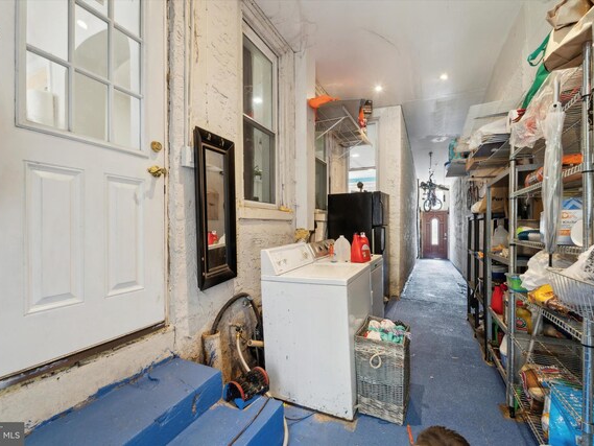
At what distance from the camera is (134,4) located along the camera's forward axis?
142 centimetres

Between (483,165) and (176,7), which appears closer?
(176,7)

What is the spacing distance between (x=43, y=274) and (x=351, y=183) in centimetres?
653

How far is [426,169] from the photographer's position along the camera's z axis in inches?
382

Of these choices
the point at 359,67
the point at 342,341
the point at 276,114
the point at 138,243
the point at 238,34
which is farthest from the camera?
the point at 359,67

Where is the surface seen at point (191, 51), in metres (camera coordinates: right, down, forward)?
(-0.65, -1.04, 1.66)

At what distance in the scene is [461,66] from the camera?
341cm

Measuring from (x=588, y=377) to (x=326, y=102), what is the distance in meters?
2.94

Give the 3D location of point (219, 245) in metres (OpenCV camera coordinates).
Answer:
(-0.53, 0.16, 1.85)

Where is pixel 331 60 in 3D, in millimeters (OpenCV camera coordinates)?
(392, -1892, 3233)

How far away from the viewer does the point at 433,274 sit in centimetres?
723

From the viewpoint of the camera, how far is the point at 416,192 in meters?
9.48

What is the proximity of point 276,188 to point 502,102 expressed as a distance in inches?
82.7

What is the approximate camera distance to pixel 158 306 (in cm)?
147

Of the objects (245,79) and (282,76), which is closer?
(245,79)

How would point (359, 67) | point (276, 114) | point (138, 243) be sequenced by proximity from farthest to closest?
point (359, 67)
point (276, 114)
point (138, 243)

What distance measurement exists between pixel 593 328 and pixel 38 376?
6.56ft

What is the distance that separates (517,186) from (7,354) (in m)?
2.72

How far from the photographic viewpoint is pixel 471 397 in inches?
78.3

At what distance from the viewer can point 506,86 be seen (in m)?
2.87

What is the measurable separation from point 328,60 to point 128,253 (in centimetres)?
303

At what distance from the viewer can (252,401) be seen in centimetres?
152
